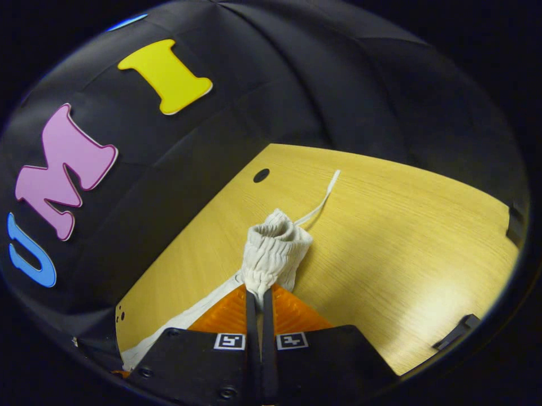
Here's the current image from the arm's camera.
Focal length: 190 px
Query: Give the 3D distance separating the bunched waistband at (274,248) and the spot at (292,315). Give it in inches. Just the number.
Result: 3
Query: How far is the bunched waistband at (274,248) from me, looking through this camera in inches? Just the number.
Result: 6
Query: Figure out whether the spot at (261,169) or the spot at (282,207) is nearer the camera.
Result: spot at (282,207)
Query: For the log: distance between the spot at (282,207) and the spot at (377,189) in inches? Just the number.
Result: 8
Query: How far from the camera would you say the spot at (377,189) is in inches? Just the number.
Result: 11
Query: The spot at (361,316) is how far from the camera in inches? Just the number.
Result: 6
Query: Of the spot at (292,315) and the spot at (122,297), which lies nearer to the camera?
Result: spot at (292,315)
